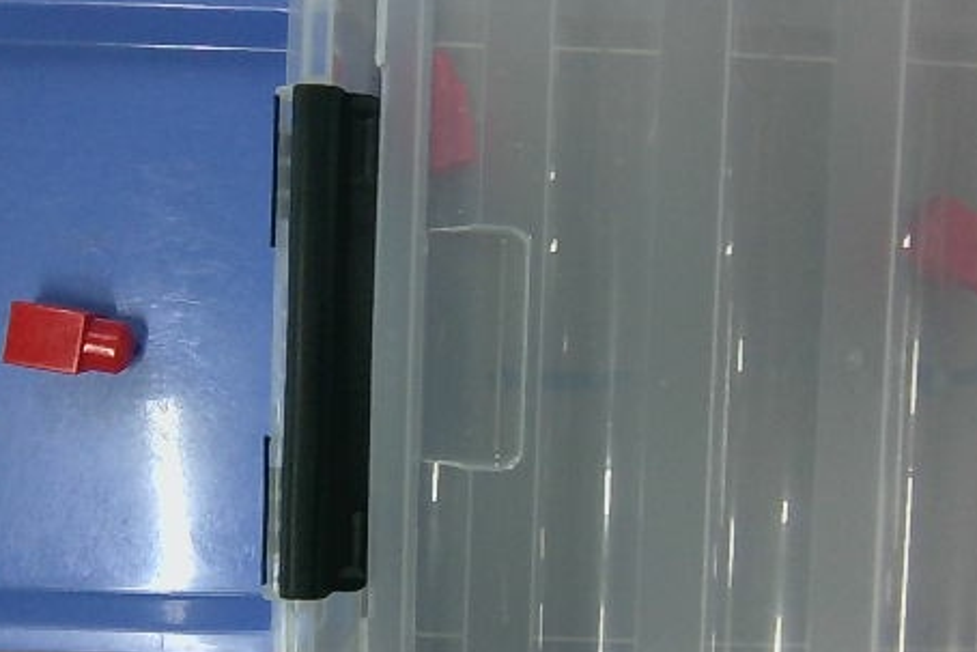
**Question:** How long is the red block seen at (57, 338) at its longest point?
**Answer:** I'd guess 6.0 centimetres.

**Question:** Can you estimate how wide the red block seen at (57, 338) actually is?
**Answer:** Around 3.1 centimetres across.

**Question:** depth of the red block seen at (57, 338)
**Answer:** Looks like 48.5 centimetres.

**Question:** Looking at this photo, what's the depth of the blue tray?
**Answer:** The camera is 51.2 centimetres from the blue tray.

